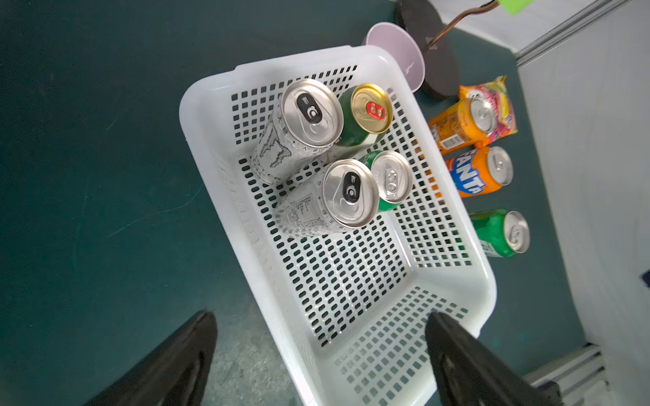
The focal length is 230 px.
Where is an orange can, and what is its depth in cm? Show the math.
Location: (463, 124)
Edge pixels: (454, 105), (473, 143)
Size in pixels = sqrt((473 - 454)^2 + (143 - 105)^2) = 42 px
Actual size ≈ 5.9 cm
Distance = focal length * actual size / size in pixels = 230 * 5.9 / 42 = 32.3 cm
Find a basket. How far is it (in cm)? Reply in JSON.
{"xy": [348, 292], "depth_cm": 31.8}
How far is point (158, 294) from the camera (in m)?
0.24
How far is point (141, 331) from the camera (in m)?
0.23
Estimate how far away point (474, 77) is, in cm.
53.3
